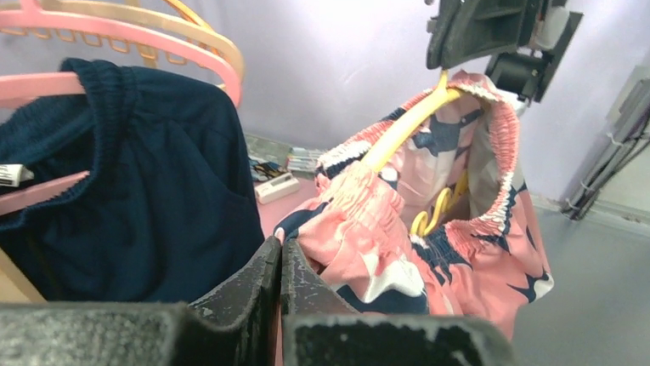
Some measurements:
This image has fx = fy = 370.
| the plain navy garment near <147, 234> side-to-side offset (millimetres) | left by 149 |
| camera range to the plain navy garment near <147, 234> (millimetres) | 374 |
